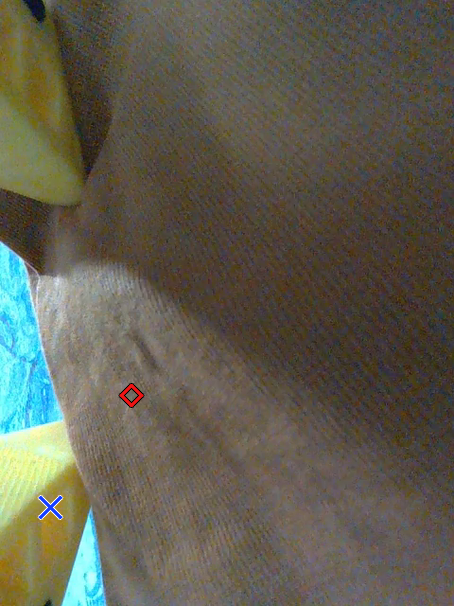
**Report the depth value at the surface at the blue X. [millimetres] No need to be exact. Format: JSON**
{"value_mm": 70}

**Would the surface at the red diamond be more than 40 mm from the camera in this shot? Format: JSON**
{"value": true}

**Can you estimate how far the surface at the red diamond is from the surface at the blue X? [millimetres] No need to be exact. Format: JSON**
{"value_mm": 25}

